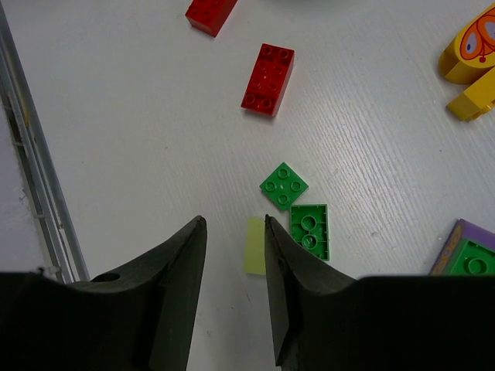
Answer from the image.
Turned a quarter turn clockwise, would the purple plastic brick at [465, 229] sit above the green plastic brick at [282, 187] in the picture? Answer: No.
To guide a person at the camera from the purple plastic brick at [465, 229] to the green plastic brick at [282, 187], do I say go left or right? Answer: Left.
